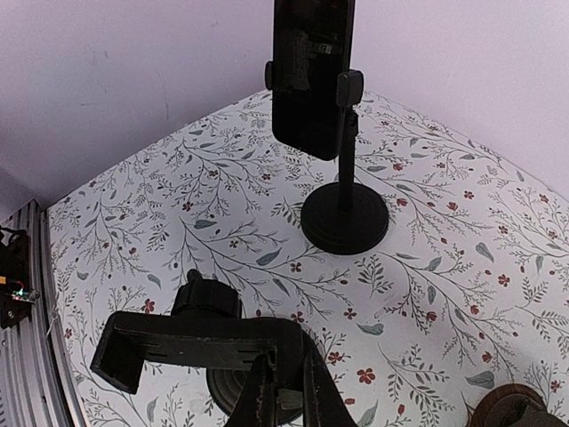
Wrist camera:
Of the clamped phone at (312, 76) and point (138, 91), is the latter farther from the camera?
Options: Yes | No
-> Yes
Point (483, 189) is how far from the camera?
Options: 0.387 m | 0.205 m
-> 0.387 m
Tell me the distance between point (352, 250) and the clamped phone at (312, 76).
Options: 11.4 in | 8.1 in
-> 8.1 in
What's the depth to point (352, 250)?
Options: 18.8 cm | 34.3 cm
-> 34.3 cm
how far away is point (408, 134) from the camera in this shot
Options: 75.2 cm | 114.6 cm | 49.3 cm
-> 49.3 cm
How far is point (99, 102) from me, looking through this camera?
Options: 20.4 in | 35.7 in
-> 20.4 in
